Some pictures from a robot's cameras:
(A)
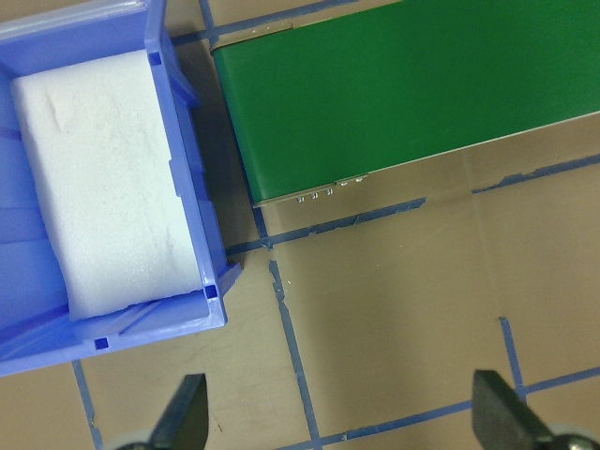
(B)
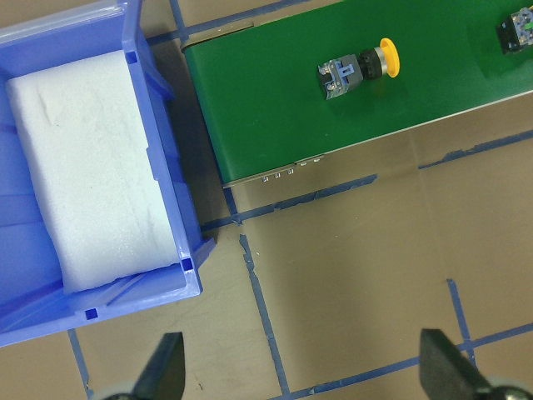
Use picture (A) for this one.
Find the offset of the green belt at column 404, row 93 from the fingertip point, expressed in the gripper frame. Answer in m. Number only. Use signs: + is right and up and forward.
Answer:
(+0.085, +0.157, +0.273)
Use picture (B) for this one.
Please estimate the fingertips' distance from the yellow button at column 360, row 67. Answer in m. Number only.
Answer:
0.329
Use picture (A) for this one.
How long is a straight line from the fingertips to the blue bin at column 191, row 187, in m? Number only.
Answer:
0.233
